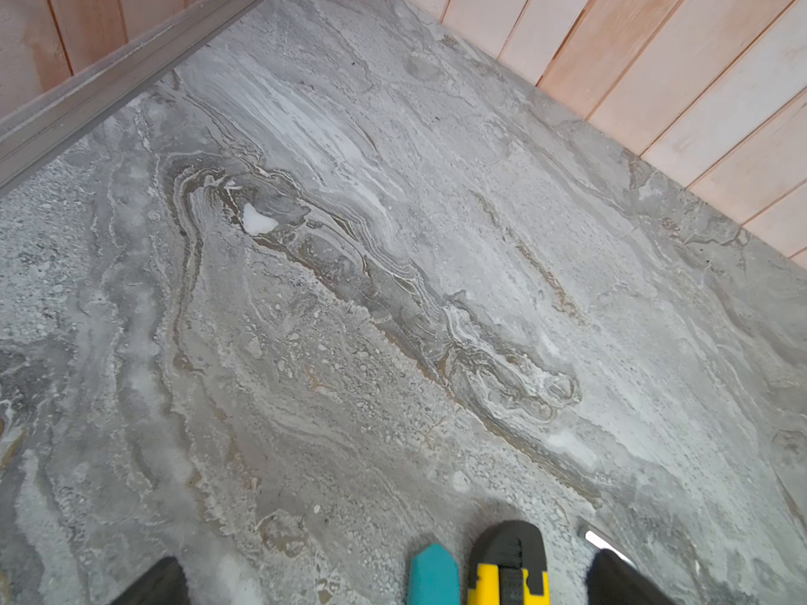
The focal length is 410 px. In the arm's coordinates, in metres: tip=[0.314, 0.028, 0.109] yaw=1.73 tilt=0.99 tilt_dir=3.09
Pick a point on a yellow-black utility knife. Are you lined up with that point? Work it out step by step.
Yellow-black utility knife: at (508, 604)
Spot straight below the gripper: (310, 578)
Offset right in the picture: about 0.088 m
Offset up in the picture: about -0.011 m
Picture right, in the arm's axes = (cos(yaw), sin(yaw)) = (cos(1.73), sin(1.73)) = (-0.159, 0.987)
Picture up, in the arm's axes = (-sin(yaw), cos(yaw)) = (-0.987, -0.159)
Move = offset right * picture right + offset up * picture up = 0.088 * (-0.159, 0.987) + (-0.011) * (-0.987, -0.159) = (-0.003, 0.089) m
Target = tip + move = (0.314, 0.028) + (-0.003, 0.089) = (0.311, 0.117) m
Length of the move = sqrt((-0.003)^2 + 0.089^2) = 0.089 m
Lined up (within 0.02 m)? 0.089 >= 0.02, so no
